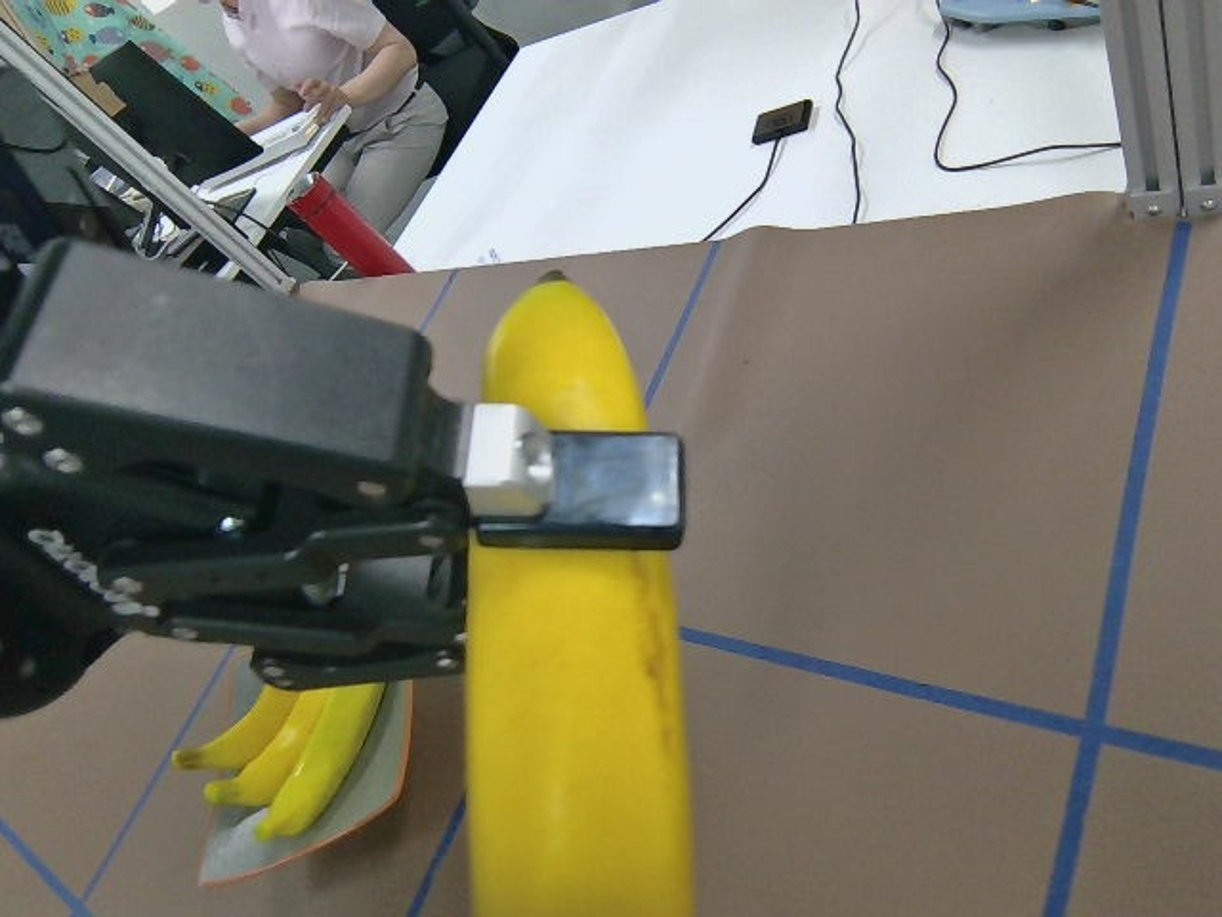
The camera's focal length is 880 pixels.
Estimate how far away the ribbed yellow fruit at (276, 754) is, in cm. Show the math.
Real size ~ 10.3 cm
Endpoints: (227, 803), (321, 711)
Size in the image = sqrt((321 - 227)**2 + (803 - 711)**2) = 132 px
Distance from the camera = focal length * real size / size in the image = 880 * 10.3 / 132 = 68.7 cm
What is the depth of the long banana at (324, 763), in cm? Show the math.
Real size ~ 3.9 cm
Endpoints: (303, 752), (347, 776)
Size in the image = sqrt((347 - 303)**2 + (776 - 752)**2) = 50 px
Distance from the camera = focal length * real size / size in the image = 880 * 3.9 / 50 = 68.6 cm
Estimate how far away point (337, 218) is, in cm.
126.9
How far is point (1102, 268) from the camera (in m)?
0.627
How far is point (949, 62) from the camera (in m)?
1.010
